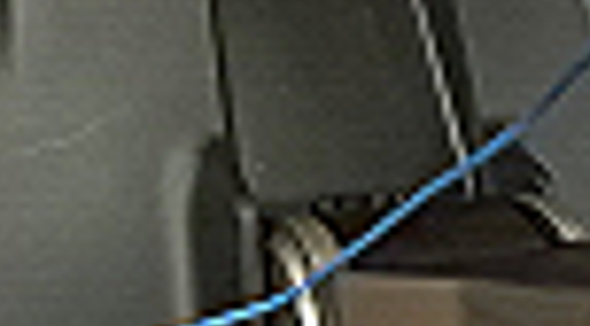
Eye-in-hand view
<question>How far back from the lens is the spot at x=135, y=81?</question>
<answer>42.6 centimeters from the camera.</answer>
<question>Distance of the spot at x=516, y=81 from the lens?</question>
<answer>Estimated at 53.1 centimeters.</answer>
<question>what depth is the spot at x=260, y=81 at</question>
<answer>Depth: 48.1 centimeters.</answer>
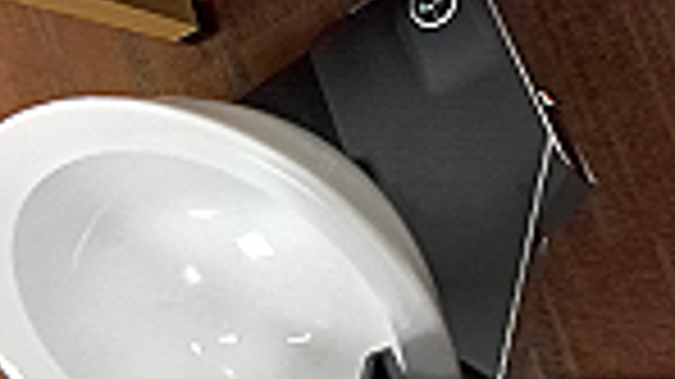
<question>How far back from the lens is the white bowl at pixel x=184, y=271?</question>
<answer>16.6 centimeters from the camera.</answer>
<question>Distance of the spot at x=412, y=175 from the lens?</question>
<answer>Estimated at 48.0 centimeters.</answer>
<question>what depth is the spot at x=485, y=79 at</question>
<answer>Depth: 43.5 centimeters.</answer>
